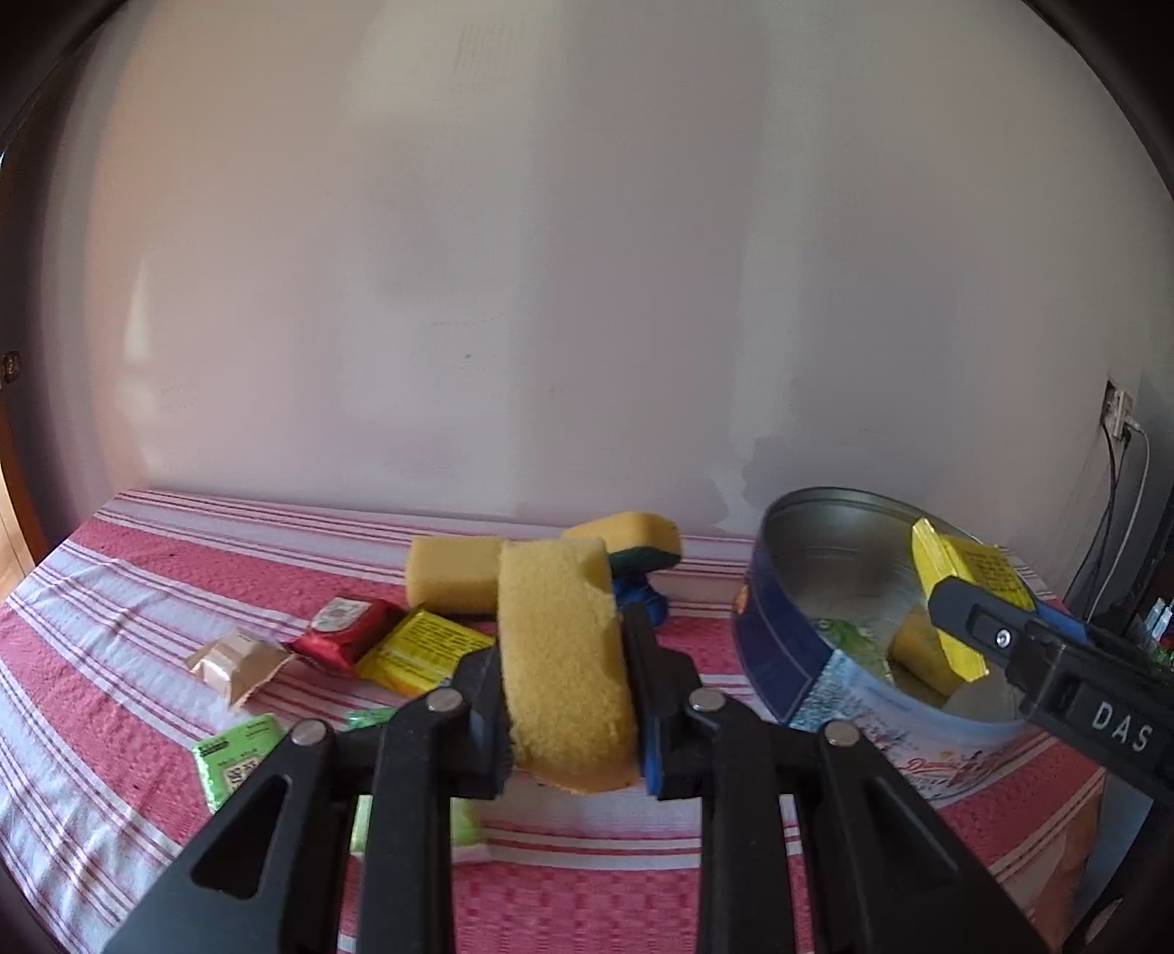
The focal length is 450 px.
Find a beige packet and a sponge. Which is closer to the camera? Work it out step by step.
Beige packet: pixel (238, 664), depth ~ 17.3 cm
Sponge: pixel (564, 674), depth ~ 7.7 cm
Compare the depths: 7.7 < 17.3
Closer to the camera: sponge
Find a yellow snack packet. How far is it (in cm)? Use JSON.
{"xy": [422, 654], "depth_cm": 21.2}
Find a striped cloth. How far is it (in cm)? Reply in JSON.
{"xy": [629, 886], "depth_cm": 13.0}
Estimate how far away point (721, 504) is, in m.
0.374
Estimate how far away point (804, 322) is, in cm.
29.9
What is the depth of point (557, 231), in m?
0.275
